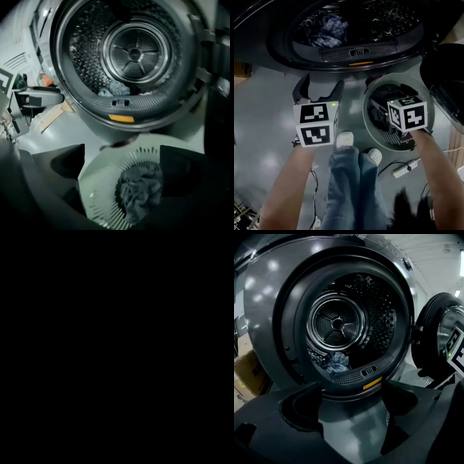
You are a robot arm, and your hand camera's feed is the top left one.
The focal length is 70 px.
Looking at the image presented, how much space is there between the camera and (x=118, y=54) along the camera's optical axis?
0.458 metres

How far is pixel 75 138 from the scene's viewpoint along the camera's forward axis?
0.629 metres

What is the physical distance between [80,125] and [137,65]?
2.768 feet

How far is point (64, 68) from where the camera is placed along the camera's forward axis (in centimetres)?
19.9

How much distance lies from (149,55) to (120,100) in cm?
46.6

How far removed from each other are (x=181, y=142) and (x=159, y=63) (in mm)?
546

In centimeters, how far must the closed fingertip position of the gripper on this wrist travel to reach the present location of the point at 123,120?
15.5

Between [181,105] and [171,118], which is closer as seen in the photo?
[181,105]

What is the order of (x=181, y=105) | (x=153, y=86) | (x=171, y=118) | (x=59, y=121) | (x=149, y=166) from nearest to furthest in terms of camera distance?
1. (x=181, y=105)
2. (x=171, y=118)
3. (x=149, y=166)
4. (x=153, y=86)
5. (x=59, y=121)

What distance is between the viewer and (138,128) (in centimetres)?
23.2

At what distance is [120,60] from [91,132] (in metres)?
0.700

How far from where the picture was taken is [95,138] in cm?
57.1

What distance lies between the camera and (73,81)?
0.255 metres

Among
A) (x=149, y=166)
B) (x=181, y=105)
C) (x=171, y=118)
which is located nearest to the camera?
(x=181, y=105)

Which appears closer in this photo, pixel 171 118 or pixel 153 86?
pixel 171 118

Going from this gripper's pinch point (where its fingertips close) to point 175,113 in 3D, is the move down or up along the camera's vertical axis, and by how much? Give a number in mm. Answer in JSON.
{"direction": "up", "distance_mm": 53}

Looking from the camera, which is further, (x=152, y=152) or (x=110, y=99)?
(x=110, y=99)

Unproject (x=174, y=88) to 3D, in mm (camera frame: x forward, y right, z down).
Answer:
(115, 137, -63)

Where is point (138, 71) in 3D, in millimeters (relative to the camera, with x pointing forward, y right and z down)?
(494, 194, -365)

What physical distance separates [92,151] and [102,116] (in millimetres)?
348

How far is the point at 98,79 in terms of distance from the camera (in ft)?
1.632

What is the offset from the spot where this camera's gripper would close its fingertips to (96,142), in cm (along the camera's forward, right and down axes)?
(42.8, -16.0, 17.7)

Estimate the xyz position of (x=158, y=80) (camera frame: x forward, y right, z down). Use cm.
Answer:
(43.5, 33.1, -26.7)

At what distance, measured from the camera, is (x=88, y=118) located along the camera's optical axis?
1.209 feet

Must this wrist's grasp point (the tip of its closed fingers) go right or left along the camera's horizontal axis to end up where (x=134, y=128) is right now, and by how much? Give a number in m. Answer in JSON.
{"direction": "right", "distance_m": 0.067}

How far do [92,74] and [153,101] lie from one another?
47.0cm

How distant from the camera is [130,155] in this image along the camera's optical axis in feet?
0.752
